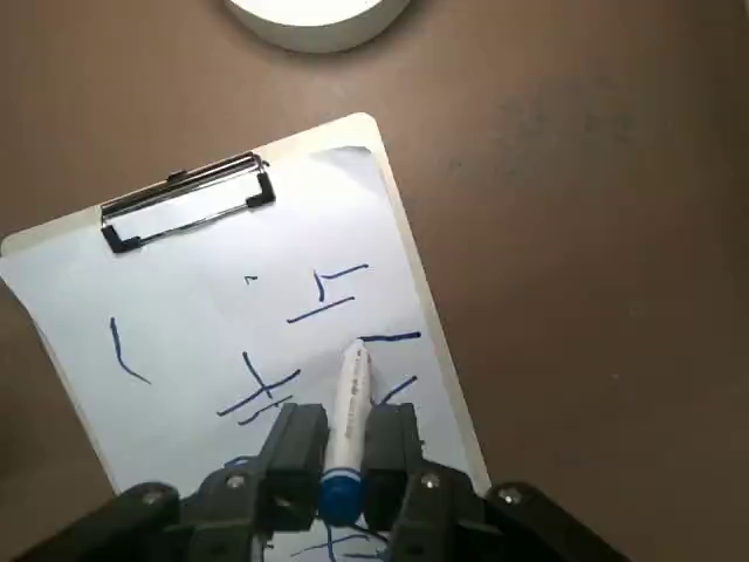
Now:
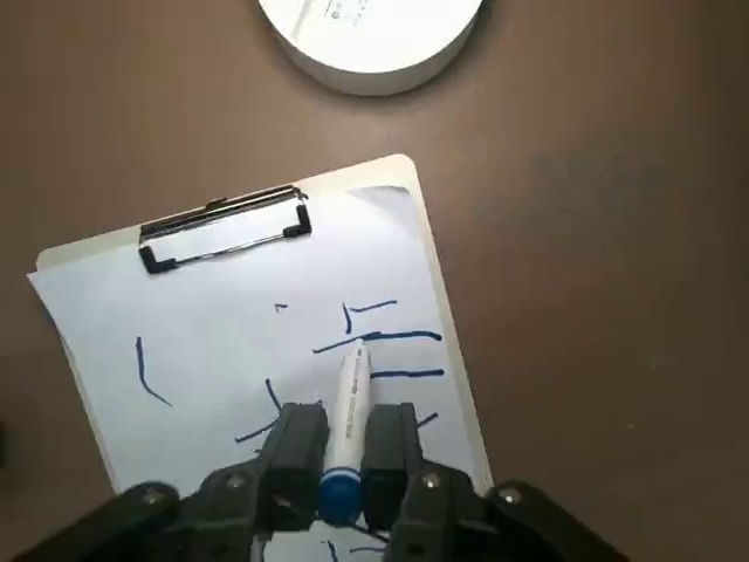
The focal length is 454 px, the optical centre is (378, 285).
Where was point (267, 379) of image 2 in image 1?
[244, 352]
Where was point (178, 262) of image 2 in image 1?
[143, 240]
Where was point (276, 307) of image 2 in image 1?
[246, 279]
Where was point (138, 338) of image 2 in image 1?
[112, 319]
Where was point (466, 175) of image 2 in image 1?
[429, 129]
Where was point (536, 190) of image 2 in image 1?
[503, 140]
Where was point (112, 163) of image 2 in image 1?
[66, 142]
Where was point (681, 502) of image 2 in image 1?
[667, 448]
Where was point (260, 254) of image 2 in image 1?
[224, 226]
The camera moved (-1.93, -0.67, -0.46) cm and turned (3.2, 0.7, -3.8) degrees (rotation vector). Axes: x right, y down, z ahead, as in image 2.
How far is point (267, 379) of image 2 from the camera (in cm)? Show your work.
Match in image 1: (244, 352)
Lens distortion: small
With the camera's turn undone = (244, 352) rotated by (-3.2, -0.7, 3.8) degrees = (232, 369)
Parallax in x = 232 - 267 = -35 px
Pixels from centre = 232 - 378 = -146 px
Depth = (focal length * move right - pixels from centre * move ahead) / parallax = (454 * (-1.93) - (-146) * (-0.46)) / (-35) = (-876.22 - 67.16) / (-35) = -943.38 / (-35) = 27.0 cm
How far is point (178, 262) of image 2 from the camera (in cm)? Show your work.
Match in image 1: (143, 240)
Lens distortion: small
With the camera's turn undone = (143, 240) rotated by (-3.2, -0.7, 3.8) degrees = (140, 250)
Parallax in x = 140 - 178 = -38 px
Pixels from centre = 140 - 378 = -238 px
Depth = (focal length * move right - pixels from centre * move ahead) / parallax = (454 * (-1.93) - (-238) * (-0.46)) / (-38) = (-876.22 - 109.48) / (-38) = -985.7 / (-38) = 25.9 cm
